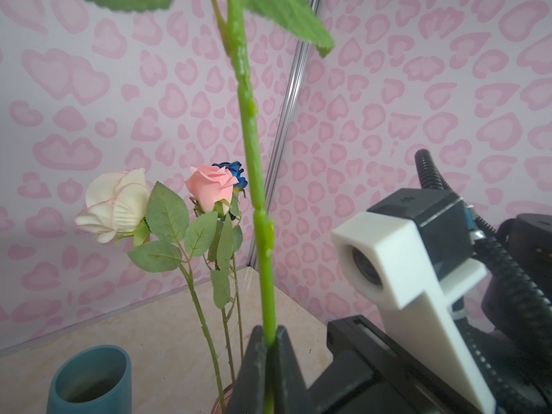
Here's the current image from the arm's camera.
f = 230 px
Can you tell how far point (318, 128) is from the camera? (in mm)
around 797 mm

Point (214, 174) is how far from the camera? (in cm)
around 26.1 cm

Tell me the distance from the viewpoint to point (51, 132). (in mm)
around 408 mm

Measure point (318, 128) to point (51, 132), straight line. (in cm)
around 68.7 cm

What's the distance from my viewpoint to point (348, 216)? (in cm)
around 75.5 cm

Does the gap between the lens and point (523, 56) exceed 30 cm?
yes

